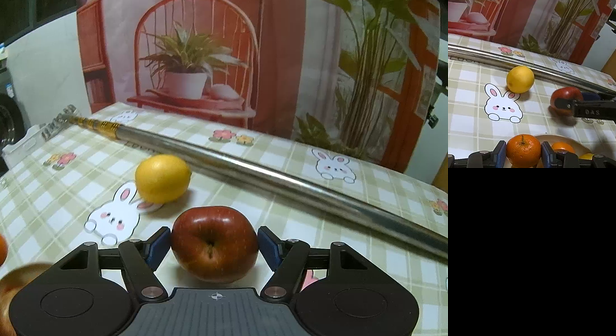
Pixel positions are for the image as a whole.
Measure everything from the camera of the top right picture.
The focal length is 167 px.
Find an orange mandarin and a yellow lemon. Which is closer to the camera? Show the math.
Orange mandarin: at (523, 146), depth ≈ 14.0 cm
Yellow lemon: at (520, 79), depth ≈ 31.4 cm
Depths: 14.0 < 31.4
Closer: orange mandarin
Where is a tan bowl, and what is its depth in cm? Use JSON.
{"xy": [561, 138], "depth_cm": 26.3}
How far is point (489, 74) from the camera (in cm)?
35.6
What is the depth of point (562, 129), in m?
0.319
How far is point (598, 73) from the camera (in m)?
0.660
